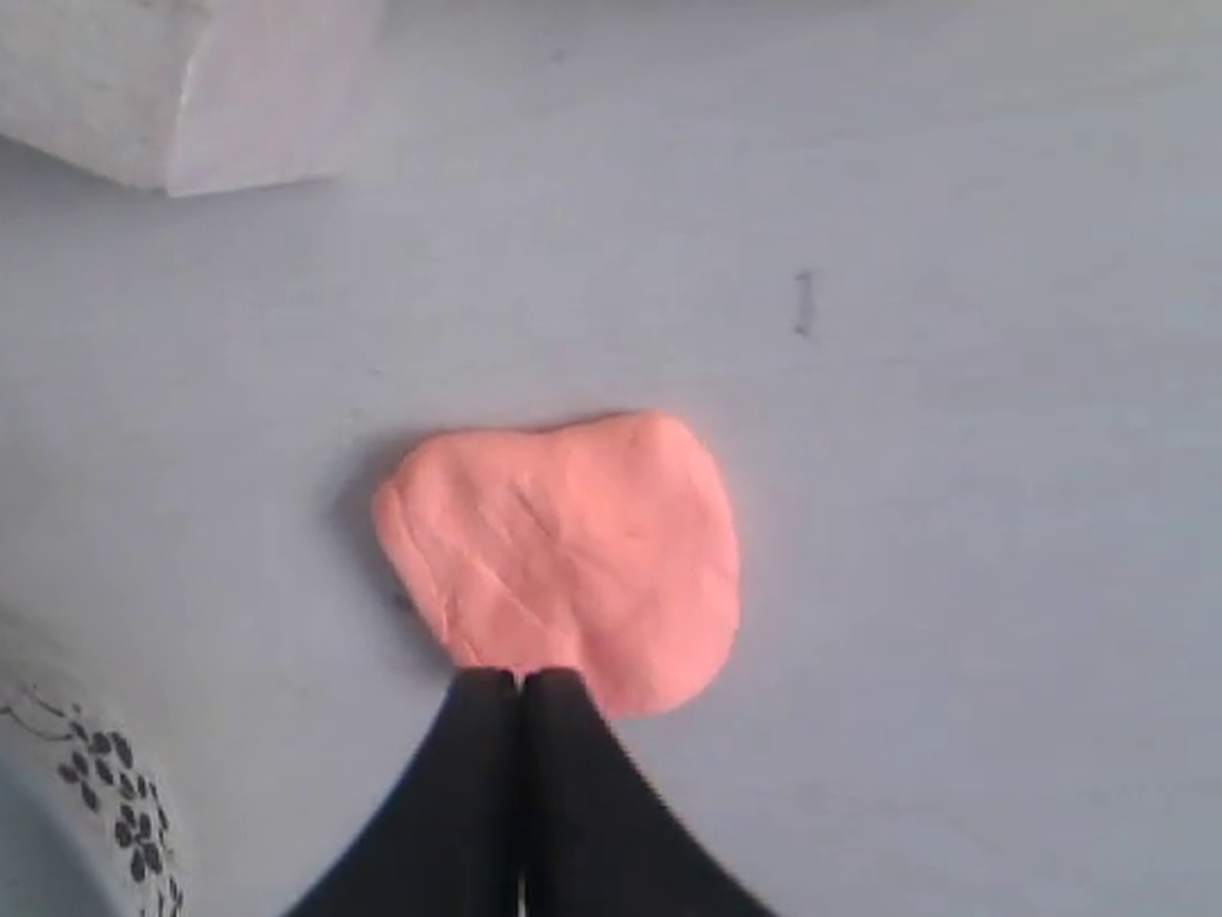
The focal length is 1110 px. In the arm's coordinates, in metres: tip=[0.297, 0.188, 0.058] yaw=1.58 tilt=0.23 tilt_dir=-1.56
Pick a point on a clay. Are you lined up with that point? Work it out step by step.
Clay: at (564, 549)
Going straight down, the gripper lands at: (612, 497)
Error right in the image ≈ -0.007 m
Error up in the image ≈ -0.010 m
Image right, in the arm's axes = (cos(yaw), sin(yaw)) = (cos(1.58), sin(1.58)) = (-0.009, 1.000)
Image up, in the arm's axes = (-sin(yaw), cos(yaw)) = (-1.000, -0.009)
Move = error right × image right + error up × image up = -0.007 × (-0.009, 1.000) + (-0.010) × (-1.000, -0.009) = (0.010, -0.007) m
New position = tip + move = (0.297, 0.188) + (0.010, -0.007) = (0.307, 0.181) m
Length of the move = √(0.010² + (-0.007)²) = 0.012 m
Lined up (within 0.02 m)? 0.012 < 0.02, so yes
